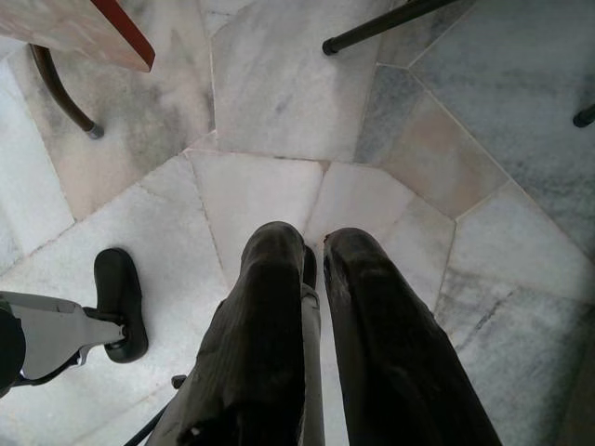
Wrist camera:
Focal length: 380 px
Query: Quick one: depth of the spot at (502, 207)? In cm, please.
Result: About 63.2 cm.
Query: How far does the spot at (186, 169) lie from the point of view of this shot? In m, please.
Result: About 0.648 m.
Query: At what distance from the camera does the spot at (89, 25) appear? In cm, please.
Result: About 29.9 cm.
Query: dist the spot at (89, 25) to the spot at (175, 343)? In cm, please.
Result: About 51.7 cm.
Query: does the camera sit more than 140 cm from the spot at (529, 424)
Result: No.
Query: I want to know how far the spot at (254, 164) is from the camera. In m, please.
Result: About 0.643 m.
